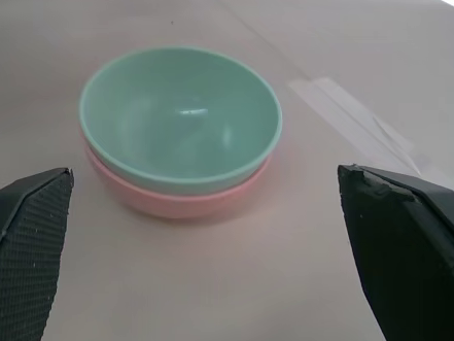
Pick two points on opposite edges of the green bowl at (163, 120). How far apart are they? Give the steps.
Physical size ≈ 13.3 cm
Opposite edges: (80, 120), (281, 120)
Size in pixels = 281 − 80 = 201 px
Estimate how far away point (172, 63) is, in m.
0.319
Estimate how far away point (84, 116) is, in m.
0.263
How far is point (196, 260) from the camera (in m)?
0.262
